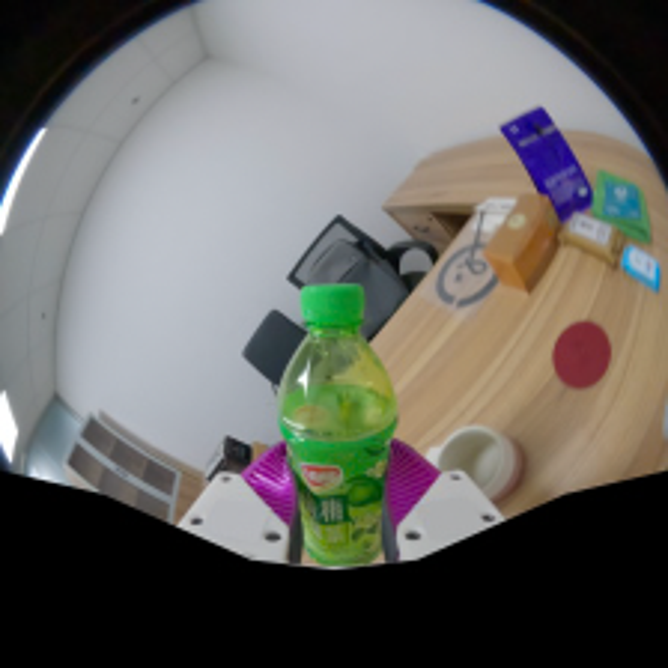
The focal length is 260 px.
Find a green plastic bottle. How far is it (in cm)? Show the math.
Location: (338, 401)
Opposite edges: (281, 424), (395, 424)
Apparent size = 395 - 281 = 114 px
Physical size ≈ 4.3 cm
Distance = focal length × physical size / apparent size = 260 × 4.3 / 114 = 9.8 cm
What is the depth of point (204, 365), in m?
1.66
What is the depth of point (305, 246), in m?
1.47
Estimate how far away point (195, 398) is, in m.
1.75
